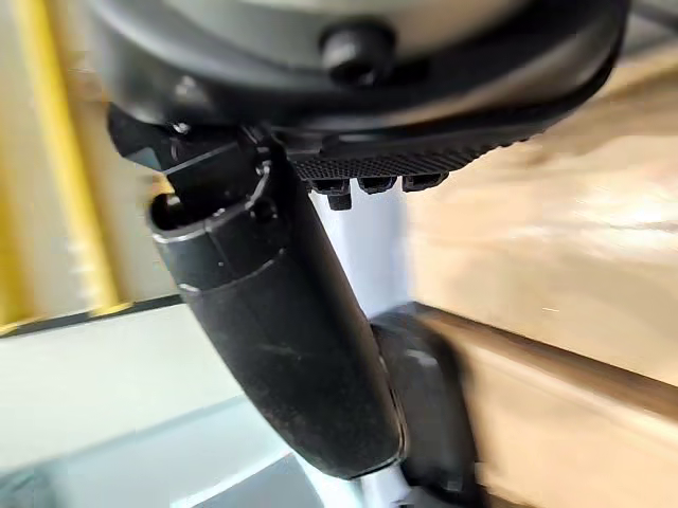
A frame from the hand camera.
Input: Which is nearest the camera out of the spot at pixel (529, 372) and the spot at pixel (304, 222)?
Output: spot at pixel (304, 222)
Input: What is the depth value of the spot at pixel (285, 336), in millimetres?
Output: 62
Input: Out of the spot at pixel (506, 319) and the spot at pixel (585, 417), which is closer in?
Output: spot at pixel (585, 417)
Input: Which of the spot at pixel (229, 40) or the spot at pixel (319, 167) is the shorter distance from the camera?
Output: spot at pixel (229, 40)
